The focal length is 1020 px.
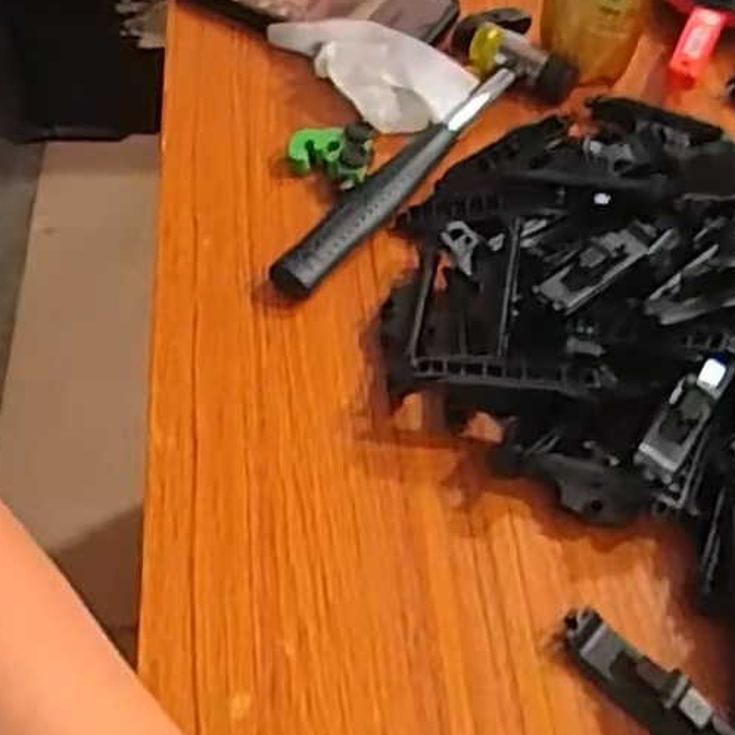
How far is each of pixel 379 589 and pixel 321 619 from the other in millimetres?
23

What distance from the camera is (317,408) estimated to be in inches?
17.08

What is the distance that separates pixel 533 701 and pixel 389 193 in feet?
0.751

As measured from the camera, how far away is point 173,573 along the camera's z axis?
39.5 centimetres

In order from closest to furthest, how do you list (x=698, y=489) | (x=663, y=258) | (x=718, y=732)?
(x=718, y=732)
(x=698, y=489)
(x=663, y=258)

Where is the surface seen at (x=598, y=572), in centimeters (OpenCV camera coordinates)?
(8.8, 7.5, 40.3)

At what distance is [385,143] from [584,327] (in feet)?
0.537

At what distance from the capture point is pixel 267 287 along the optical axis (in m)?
0.469

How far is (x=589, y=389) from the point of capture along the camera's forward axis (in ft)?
1.327

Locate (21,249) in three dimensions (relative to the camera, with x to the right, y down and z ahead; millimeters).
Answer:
(-441, -154, 1308)

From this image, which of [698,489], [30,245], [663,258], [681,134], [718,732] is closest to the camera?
[718,732]

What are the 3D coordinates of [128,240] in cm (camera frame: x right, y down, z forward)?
(-31.8, -17.2, 136.4)

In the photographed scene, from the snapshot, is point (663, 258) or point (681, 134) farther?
point (681, 134)

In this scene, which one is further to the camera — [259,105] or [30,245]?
[30,245]

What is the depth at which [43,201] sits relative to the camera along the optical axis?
1.371 meters

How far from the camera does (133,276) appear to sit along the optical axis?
137.0 cm

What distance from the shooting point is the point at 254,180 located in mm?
508

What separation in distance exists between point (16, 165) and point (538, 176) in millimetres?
1108

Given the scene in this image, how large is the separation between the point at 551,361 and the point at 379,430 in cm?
7.6

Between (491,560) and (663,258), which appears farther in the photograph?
(663,258)

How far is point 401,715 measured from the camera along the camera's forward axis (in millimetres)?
369

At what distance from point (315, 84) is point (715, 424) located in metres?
0.286

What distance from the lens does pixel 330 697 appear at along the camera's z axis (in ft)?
1.215
